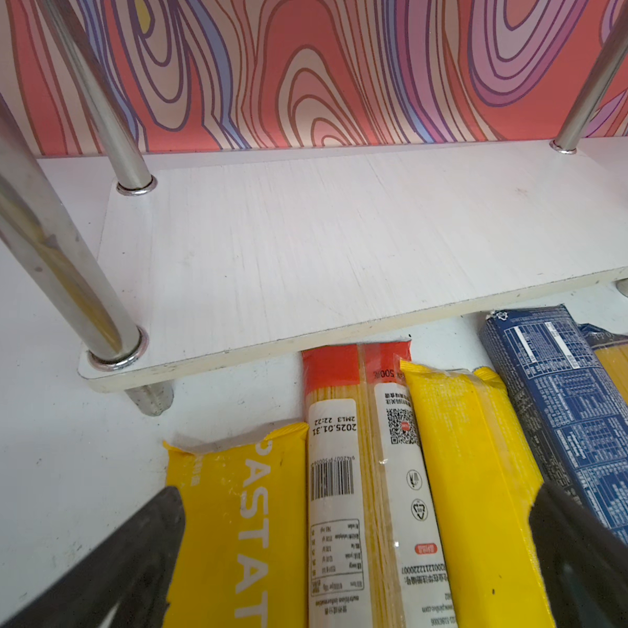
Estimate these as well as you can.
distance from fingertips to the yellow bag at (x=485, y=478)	15.4cm
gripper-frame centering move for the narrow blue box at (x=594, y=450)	right 15.6cm; down 9.1cm
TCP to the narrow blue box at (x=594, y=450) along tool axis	10.0cm
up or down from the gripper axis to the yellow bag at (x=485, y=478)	down
